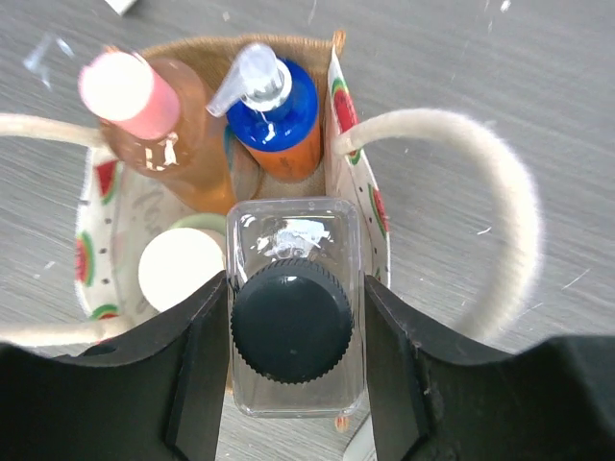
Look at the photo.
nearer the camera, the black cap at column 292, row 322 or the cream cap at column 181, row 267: black cap
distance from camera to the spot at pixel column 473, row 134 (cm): 10.6
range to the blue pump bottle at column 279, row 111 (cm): 20.3
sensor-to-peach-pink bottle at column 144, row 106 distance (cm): 15.6
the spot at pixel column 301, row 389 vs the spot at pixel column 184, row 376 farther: spot at pixel column 301, row 389
